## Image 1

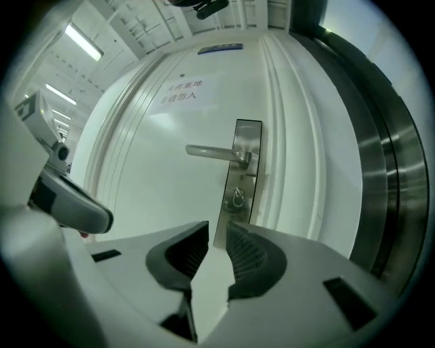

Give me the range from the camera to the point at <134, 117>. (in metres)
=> It's 0.40 m away.
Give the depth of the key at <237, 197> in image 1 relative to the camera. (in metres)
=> Looks like 0.22 m.
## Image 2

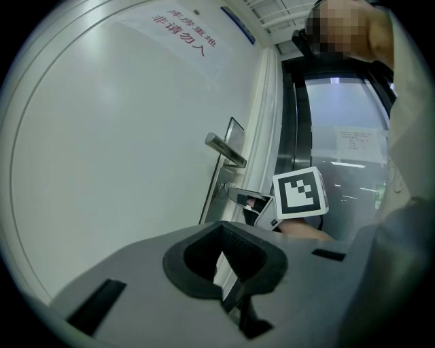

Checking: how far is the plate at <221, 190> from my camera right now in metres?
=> 0.28 m, roughly.
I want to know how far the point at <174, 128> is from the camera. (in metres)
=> I'd estimate 0.18 m.
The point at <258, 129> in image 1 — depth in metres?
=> Somewhere near 0.25 m.
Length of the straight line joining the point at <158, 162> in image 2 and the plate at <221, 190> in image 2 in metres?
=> Roughly 0.17 m in a straight line.
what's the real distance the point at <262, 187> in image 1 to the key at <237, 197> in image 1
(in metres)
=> Roughly 0.06 m in a straight line.
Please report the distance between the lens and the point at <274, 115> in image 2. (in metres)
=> The point at <274, 115> in image 2 sits about 0.38 m away.
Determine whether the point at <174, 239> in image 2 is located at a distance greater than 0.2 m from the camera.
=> No.
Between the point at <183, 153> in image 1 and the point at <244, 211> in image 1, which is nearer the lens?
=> Closer: the point at <244, 211> in image 1
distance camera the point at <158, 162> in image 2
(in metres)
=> I'd say 0.17 m.
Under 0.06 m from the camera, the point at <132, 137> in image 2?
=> No.
